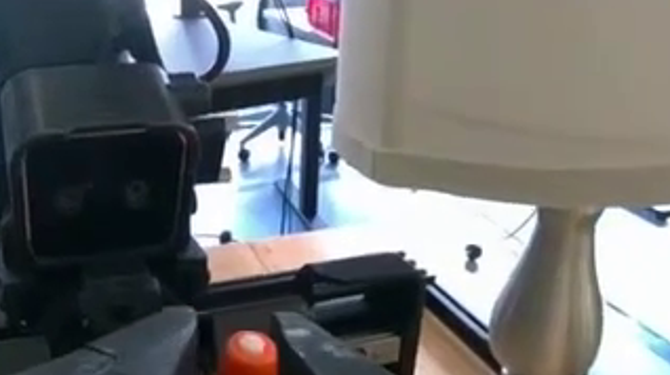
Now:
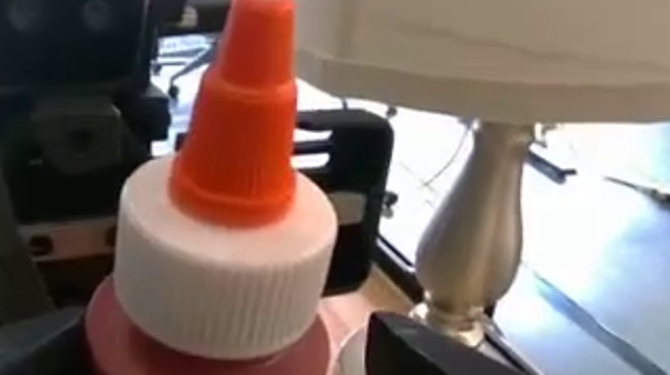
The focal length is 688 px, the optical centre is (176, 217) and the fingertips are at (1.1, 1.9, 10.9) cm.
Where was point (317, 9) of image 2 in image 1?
[364, 102]
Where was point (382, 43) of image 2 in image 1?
[427, 135]
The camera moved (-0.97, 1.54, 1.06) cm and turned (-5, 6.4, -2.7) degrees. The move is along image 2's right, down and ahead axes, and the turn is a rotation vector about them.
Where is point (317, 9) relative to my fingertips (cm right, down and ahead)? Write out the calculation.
In image 1: (364, 102)
Lens distortion: small
With the camera's turn undone = (364, 102) rotated by (5, -6.4, 2.7) degrees = (293, 50)
Disparity in y = 50 − 9 = 41 px
Pixels from centre = 50 − 217 = -167 px
Depth = (focal length × move down − pixels from centre × move ahead) / disparity = (688 × 1.54 − (-167) × 1.06) / 41 = (1059.52 − (-177.02)) / 41 = 1236.54 / 41 = 30.2 cm
Right of the camera = (x − centre x) × depth / focal length = (317 − 176) × 30.2 / 688 = 6.2 cm
Down from the camera = (y − centre y) × depth / focal length = (9 − 217) × 30.2 / 688 = -9.1 cm
Offset = (right, down, depth) − fingertips = (6.2, -9.1, 30.2) − (1.1, 1.9, 10.9) = (5.1, -11.0, 19.3) cm
Is that point where the fingertips would close? no
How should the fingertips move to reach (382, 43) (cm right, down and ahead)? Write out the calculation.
In image 1: (427, 135)
Lens distortion: small
With the camera's turn undone = (427, 135) rotated by (5, -6.4, 2.7) degrees = (351, 87)
Disparity in y = 87 − 43 = 44 px
Pixels from centre = 87 − 217 = -130 px
Depth = (focal length × move down − pixels from centre × move ahead) / disparity = (688 × 1.54 − (-130) × 1.06) / 44 = (1059.52 − (-137.8)) / 44 = 1197.32 / 44 = 27.2 cm
Right of the camera = (x − centre x) × depth / focal length = (382 − 176) × 27.2 / 688 = 8.1 cm
Down from the camera = (y − centre y) × depth / focal length = (43 − 217) × 27.2 / 688 = -6.9 cm
Offset = (right, down, depth) − fingertips = (8.1, -6.9, 27.2) − (1.1, 1.9, 10.9) = (7.0, -8.8, 16.3) cm
Is that point where the fingertips would close? no
